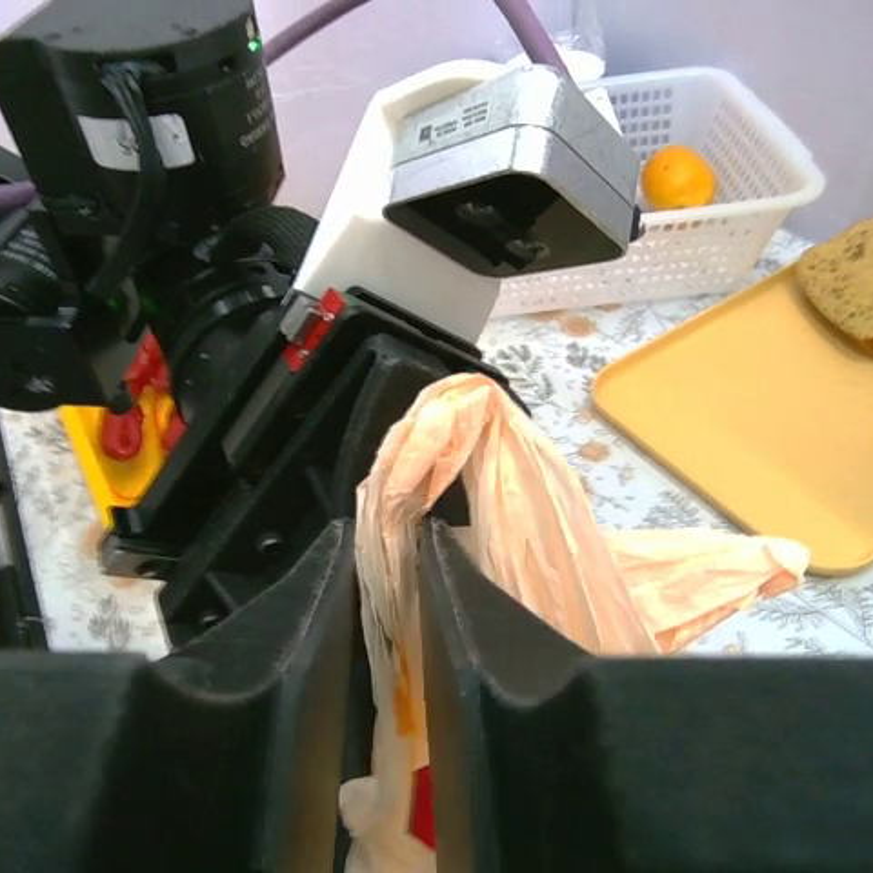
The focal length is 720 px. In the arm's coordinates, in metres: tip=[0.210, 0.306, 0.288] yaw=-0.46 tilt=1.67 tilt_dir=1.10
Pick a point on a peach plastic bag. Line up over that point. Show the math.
Peach plastic bag: pixel (613, 590)
Going straight down, the gripper lands at: (386, 536)
Offset right in the picture ≈ 0.042 m
Offset up in the picture ≈ -0.017 m
Picture right, in the arm's axes = (cos(yaw), sin(yaw)) = (cos(-0.46), sin(-0.46)) = (0.896, -0.444)
Picture up, in the arm's axes = (-sin(yaw), cos(yaw)) = (0.444, 0.896)
Move = offset right · picture right + offset up · picture up = 0.042 · (0.896, -0.444) + (-0.017) · (0.444, 0.896) = (0.030, -0.034) m
New position = tip + move = (0.210, 0.306) + (0.030, -0.034) = (0.240, 0.272) m
Length of the move = √(0.030² + (-0.034)²) = 0.045 m
Lined up before moving (within 0.02 m)? 0.045 ≥ 0.02, so no
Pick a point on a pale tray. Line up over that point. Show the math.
Pale tray: pixel (750, 401)
Going straight down, the gripper lands at: (386, 536)
Offset right in the picture ≈ 0.219 m
Offset up in the picture ≈ 0.296 m
Picture right, in the arm's axes = (cos(yaw), sin(yaw)) = (cos(-0.46), sin(-0.46)) = (0.896, -0.444)
Picture up, in the arm's axes = (-sin(yaw), cos(yaw)) = (0.444, 0.896)
Move = offset right · picture right + offset up · picture up = 0.219 · (0.896, -0.444) + 0.296 · (0.444, 0.896) = (0.328, 0.168) m
New position = tip + move = (0.210, 0.306) + (0.328, 0.168) = (0.538, 0.474) m
Length of the move = √(0.328² + 0.168²) = 0.369 m
Lined up before moving (within 0.02 m)? 0.369 ≥ 0.02, so no
